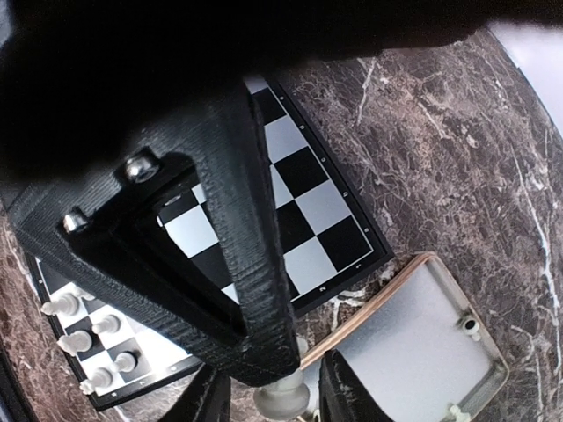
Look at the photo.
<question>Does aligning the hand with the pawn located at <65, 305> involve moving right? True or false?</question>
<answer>False</answer>
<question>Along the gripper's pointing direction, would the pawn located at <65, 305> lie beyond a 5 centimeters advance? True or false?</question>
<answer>True</answer>
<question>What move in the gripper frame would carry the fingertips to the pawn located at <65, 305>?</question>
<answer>Left by 16.6 centimeters; down by 6.4 centimeters; forward by 7.9 centimeters</answer>
